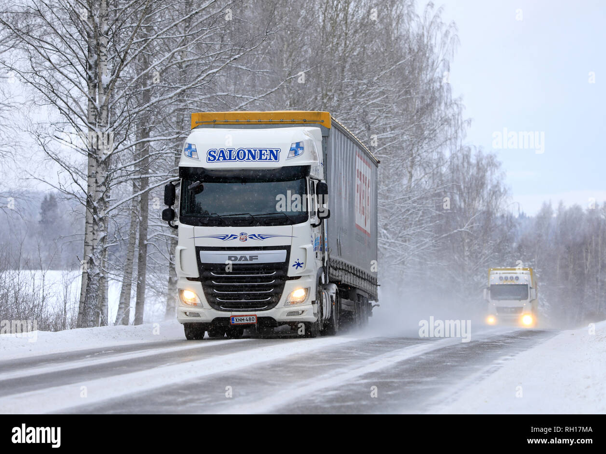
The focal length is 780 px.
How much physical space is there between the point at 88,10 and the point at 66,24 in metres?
1.03

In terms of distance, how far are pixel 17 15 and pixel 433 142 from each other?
2950cm

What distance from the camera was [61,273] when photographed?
19.0 meters

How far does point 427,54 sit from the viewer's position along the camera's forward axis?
43.4m

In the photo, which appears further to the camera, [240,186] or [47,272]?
[47,272]

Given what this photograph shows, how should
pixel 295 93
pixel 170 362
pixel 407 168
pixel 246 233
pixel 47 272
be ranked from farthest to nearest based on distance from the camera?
pixel 407 168 > pixel 295 93 > pixel 47 272 > pixel 246 233 > pixel 170 362

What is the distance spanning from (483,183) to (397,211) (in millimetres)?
23181

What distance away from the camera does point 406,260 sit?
39539 mm

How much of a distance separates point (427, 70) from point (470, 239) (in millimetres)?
18103

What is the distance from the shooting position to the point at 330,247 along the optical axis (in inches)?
587

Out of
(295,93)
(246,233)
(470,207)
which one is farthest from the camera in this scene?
(470,207)

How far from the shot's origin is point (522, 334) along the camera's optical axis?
19.0 m

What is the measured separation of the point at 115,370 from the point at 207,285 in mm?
4633

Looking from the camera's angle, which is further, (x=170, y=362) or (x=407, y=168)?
(x=407, y=168)

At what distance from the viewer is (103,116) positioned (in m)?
17.7

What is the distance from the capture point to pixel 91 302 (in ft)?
57.2

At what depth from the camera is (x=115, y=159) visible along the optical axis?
71.4 ft

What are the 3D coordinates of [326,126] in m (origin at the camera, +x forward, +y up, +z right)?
(14.71, 1.89, 0.44)

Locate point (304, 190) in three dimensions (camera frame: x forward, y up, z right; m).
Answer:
(13.29, 0.62, 0.02)

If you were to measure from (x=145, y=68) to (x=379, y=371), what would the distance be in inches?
594

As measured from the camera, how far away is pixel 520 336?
17743mm

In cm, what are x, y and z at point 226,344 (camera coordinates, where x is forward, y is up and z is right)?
(1262, -189, -123)
